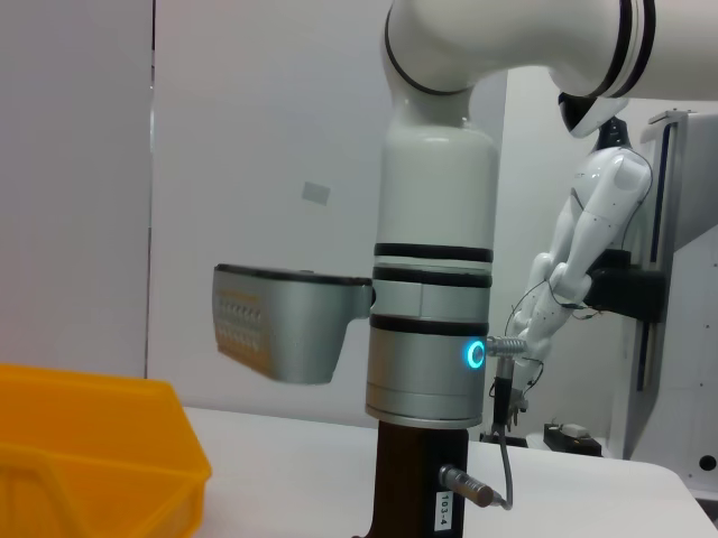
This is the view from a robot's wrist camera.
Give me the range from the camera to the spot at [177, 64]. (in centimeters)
Looks like 77.3 centimetres.
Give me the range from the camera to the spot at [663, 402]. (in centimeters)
Looks like 183.8 centimetres.
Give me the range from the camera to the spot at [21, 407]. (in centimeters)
Looks like 49.4 centimetres.
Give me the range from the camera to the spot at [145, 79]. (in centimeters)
Looks like 76.9 centimetres.
